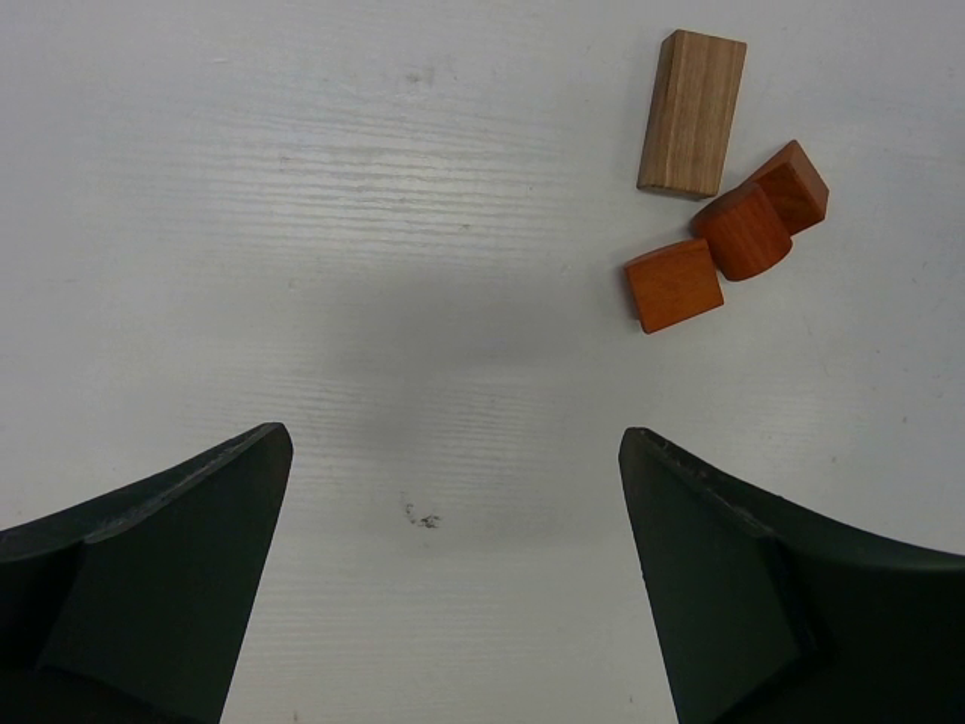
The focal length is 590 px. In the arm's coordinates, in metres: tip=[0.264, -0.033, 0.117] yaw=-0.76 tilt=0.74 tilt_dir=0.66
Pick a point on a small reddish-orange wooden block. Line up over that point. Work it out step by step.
Small reddish-orange wooden block: at (674, 285)
Spot straight below the gripper: (430, 373)
Offset right in the image: about 0.099 m
Offset up in the image: about 0.037 m
Image right, in the arm's axes = (cos(yaw), sin(yaw)) = (cos(-0.76), sin(-0.76)) = (0.725, -0.689)
Image up, in the arm's axes = (-sin(yaw), cos(yaw)) = (0.689, 0.725)
Move = offset right * image right + offset up * image up = 0.099 * (0.725, -0.689) + 0.037 * (0.689, 0.725) = (0.097, -0.041) m
Target = tip + move = (0.264, -0.033) + (0.097, -0.041) = (0.361, -0.074) m
Length of the move = sqrt(0.097^2 + (-0.041)^2) = 0.105 m
Lined up before moving (within 0.02 m)? 0.105 >= 0.02, so no
